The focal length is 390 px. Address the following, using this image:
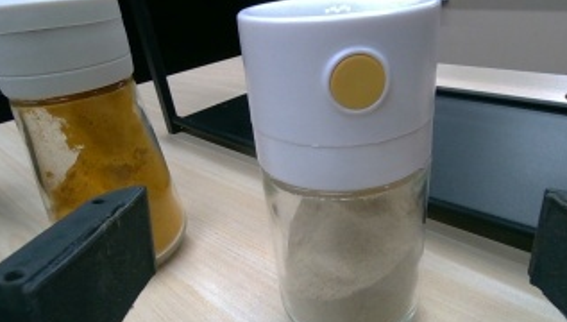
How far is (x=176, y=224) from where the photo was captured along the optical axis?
0.789 ft

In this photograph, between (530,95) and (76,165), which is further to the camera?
(530,95)

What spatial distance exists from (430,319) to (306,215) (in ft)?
0.312

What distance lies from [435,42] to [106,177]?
0.166m

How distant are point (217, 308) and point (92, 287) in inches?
5.82

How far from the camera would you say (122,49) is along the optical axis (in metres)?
0.198

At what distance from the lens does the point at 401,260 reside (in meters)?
0.148

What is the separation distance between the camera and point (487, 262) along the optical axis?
21.0cm

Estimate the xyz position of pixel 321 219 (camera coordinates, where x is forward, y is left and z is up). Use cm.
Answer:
(13.5, -1.3, -2.0)

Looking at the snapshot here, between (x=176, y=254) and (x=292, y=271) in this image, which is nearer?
(x=292, y=271)

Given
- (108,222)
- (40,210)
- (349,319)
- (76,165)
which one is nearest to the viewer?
(108,222)

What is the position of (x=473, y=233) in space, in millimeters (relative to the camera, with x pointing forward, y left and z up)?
(233, -117, -45)

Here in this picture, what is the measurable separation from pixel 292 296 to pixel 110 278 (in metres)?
0.108

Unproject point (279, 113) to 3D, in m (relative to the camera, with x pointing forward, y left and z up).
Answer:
(0.122, 0.001, 0.015)

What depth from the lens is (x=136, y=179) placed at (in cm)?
21.2

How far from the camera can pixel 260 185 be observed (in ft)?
1.030

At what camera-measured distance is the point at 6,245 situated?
10.86 inches

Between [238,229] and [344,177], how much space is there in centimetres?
15.4

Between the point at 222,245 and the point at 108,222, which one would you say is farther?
the point at 222,245

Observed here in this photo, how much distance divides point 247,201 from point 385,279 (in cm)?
16.3

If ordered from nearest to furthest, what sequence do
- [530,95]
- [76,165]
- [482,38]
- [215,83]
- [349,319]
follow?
[349,319] → [76,165] → [530,95] → [215,83] → [482,38]

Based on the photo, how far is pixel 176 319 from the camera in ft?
0.658

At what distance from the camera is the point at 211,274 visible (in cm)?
22.8
